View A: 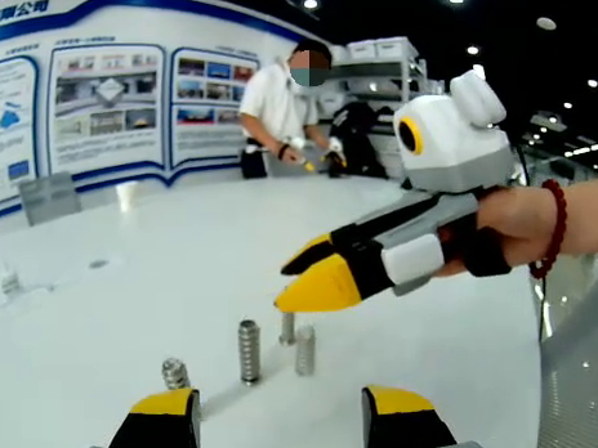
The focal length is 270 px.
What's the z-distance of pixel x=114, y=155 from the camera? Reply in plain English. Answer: In camera coordinates, pixel x=114, y=155 has a depth of 1.70 m.
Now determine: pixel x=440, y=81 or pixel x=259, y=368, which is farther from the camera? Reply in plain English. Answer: Comparing pixel x=440, y=81 with pixel x=259, y=368, the object at greater depth is pixel x=440, y=81.
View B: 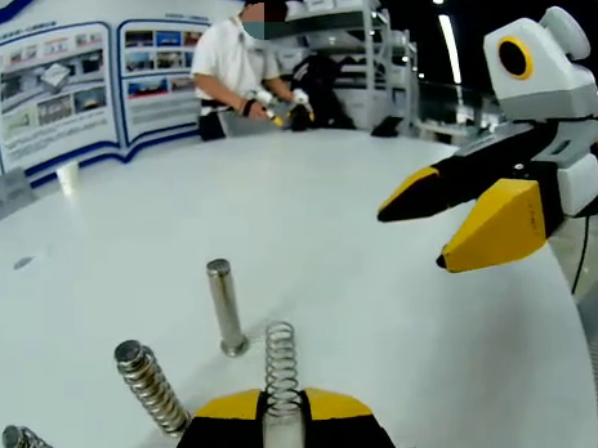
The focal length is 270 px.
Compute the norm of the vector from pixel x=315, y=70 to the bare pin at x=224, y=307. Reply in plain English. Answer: Measured point to point, pixel x=315, y=70 and the bare pin at x=224, y=307 are 2.33 m apart.
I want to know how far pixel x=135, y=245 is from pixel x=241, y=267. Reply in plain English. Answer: The segment joining pixel x=135, y=245 and pixel x=241, y=267 has a length of 0.14 m.
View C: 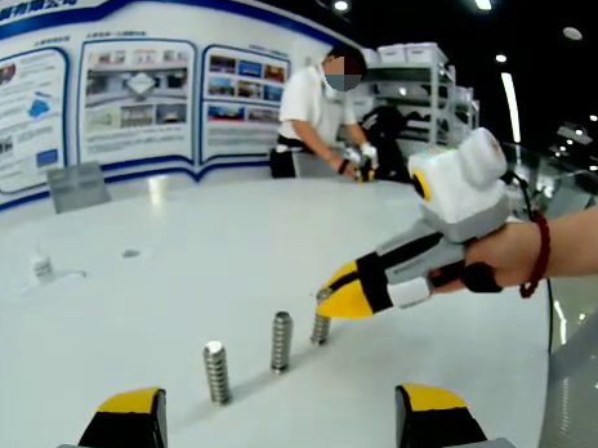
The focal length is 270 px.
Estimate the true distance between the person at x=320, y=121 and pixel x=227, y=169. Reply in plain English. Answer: Between the person at x=320, y=121 and pixel x=227, y=169, the distance is 1.22 m.
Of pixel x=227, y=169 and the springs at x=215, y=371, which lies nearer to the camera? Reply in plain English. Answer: Of the two, pixel x=227, y=169 and the springs at x=215, y=371, the one nearest the camera is the springs at x=215, y=371.
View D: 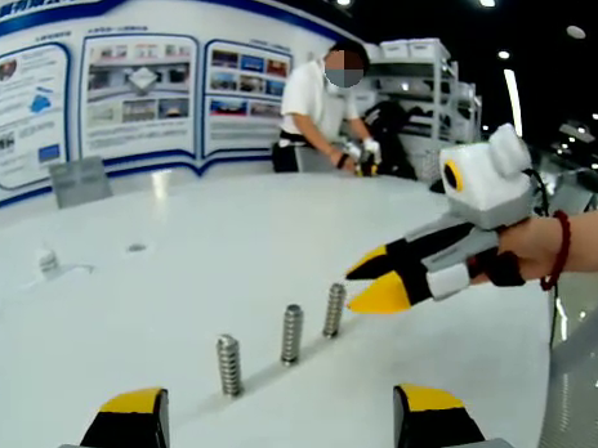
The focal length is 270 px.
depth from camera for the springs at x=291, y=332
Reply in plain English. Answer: In this image, the depth of the springs at x=291, y=332 is roughly 0.21 m.
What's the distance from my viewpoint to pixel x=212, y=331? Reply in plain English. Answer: The z-distance from the camera to pixel x=212, y=331 is 0.25 m.
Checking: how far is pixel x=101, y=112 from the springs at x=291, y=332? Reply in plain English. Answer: A string stretched from pixel x=101, y=112 to the springs at x=291, y=332 would measure 2.13 m.
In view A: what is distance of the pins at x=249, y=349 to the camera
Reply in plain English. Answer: The distance between the lens and the pins at x=249, y=349 is 0.18 m.
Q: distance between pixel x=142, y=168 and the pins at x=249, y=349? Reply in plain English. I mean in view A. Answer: Taking depth into account, pixel x=142, y=168 and the pins at x=249, y=349 are 2.19 m apart.
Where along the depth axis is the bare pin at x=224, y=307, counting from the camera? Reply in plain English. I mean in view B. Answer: The range from the camera to the bare pin at x=224, y=307 is 0.13 m.
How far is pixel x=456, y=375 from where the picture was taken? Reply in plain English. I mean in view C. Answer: Measured from the camera, pixel x=456, y=375 is 0.20 m away.
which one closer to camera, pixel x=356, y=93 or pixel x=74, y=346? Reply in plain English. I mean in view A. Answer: Depth-wise, of pixel x=356, y=93 and pixel x=74, y=346, the nearer is pixel x=74, y=346.
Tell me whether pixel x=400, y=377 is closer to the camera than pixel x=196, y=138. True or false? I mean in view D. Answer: true
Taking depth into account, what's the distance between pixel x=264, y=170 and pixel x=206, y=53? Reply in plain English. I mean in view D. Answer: distance from pixel x=264, y=170 to pixel x=206, y=53 is roughly 1.31 m
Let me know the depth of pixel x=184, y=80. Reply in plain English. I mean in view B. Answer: Pixel x=184, y=80 lies at roughly 2.08 m from the camera.
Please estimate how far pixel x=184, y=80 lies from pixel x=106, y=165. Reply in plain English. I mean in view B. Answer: Measured point to point, pixel x=184, y=80 and pixel x=106, y=165 are 1.03 m apart.
